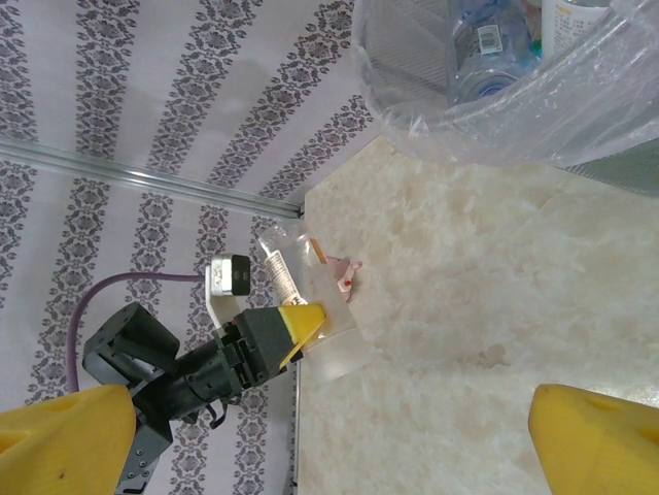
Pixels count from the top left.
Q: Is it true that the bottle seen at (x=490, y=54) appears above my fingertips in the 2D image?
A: yes
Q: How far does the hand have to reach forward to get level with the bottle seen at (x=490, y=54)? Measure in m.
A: 0.185
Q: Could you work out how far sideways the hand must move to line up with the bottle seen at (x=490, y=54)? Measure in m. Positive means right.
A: 0.091
